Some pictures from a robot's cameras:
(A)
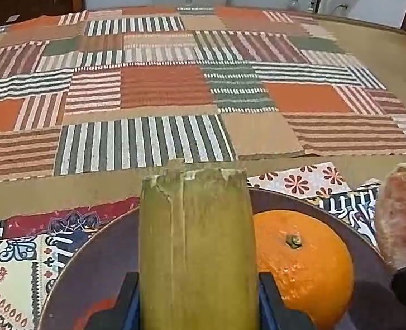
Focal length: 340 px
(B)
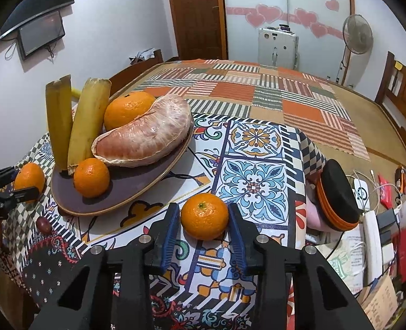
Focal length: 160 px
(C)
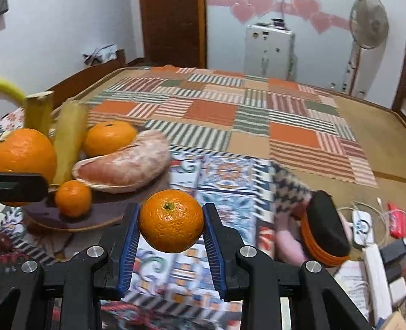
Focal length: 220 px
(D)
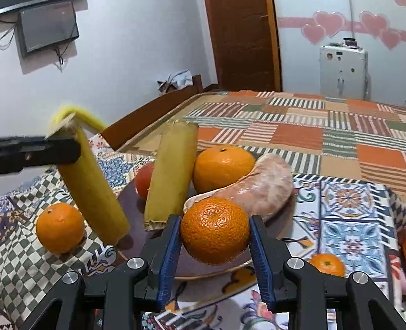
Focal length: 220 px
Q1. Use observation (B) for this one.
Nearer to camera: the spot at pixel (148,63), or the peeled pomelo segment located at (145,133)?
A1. The peeled pomelo segment located at (145,133)

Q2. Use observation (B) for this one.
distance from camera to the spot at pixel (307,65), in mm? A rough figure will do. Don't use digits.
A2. One thousand three hundred forty-nine millimetres

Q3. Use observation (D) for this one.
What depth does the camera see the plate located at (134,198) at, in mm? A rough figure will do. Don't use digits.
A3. Two hundred fifty-six millimetres

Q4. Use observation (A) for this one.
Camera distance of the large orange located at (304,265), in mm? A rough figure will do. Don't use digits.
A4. One hundred thirty-one millimetres

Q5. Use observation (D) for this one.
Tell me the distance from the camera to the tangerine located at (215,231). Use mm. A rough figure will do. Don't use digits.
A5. One hundred one millimetres

